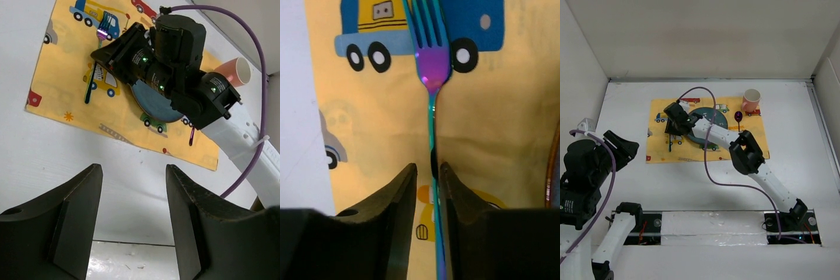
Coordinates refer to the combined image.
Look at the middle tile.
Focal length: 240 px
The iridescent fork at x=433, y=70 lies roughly 6.0 centimeters from the fingertips.
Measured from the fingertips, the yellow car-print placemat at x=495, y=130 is 4.9 centimeters away.
